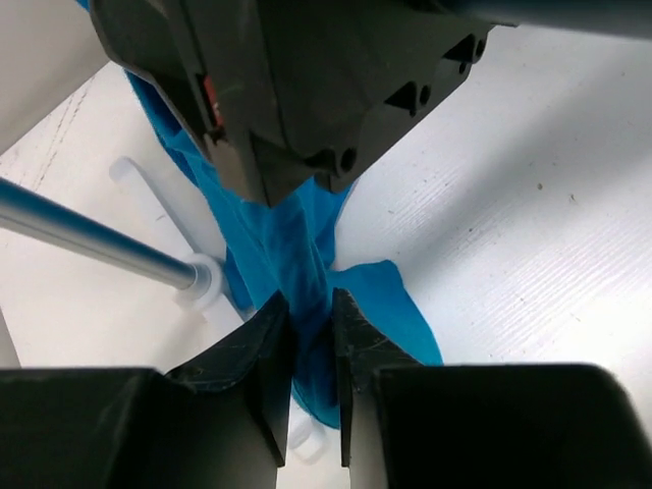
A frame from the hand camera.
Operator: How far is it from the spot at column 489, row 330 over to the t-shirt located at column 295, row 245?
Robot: About 10.4 inches.
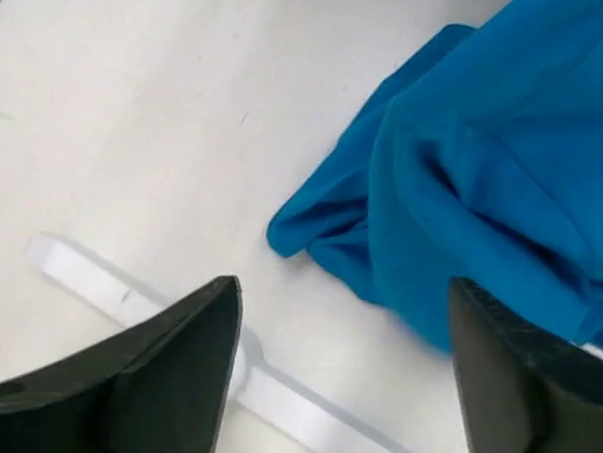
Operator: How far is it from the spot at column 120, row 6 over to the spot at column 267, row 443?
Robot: About 14.9 inches.
